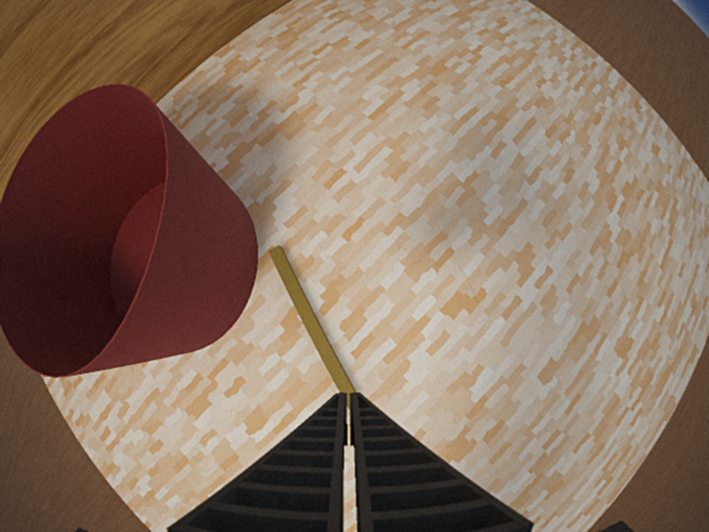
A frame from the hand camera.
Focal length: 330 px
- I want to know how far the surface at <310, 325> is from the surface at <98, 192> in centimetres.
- 33cm
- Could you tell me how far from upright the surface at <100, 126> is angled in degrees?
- 1 degree
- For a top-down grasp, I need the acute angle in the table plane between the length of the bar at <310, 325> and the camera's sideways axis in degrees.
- 62 degrees
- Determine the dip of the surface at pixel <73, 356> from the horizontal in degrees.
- 89 degrees
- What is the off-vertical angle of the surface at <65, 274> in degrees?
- 1 degree
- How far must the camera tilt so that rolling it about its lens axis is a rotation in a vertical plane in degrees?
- 81 degrees
